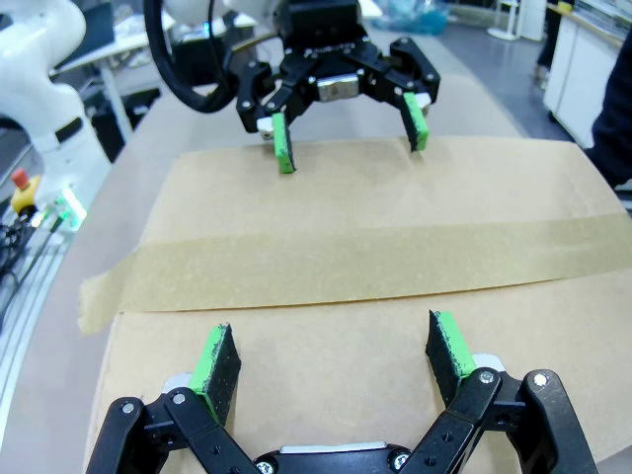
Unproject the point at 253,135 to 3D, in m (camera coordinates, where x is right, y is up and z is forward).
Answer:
(-0.086, 0.149, 0.468)

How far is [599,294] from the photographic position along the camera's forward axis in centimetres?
14.9

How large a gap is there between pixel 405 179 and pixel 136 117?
5.619ft

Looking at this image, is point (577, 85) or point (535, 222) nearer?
point (535, 222)

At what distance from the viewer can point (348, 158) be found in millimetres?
249

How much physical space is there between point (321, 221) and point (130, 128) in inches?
66.82

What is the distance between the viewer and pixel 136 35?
1.28m

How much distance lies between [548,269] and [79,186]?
2.135 ft

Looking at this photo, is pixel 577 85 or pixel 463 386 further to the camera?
pixel 577 85

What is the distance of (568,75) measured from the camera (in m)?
1.68

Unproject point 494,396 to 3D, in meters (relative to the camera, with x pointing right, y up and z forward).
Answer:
(0.048, -0.041, 0.084)

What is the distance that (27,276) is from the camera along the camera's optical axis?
503mm

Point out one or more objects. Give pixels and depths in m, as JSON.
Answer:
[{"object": "taped lid", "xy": [346, 248], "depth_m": 0.193}]

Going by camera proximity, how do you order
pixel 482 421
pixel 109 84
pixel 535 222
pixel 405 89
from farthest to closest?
pixel 109 84, pixel 405 89, pixel 535 222, pixel 482 421

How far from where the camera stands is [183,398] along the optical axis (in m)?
0.09

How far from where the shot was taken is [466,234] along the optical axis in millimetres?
195

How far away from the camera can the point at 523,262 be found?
6.81 inches

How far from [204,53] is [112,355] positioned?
1.45 m
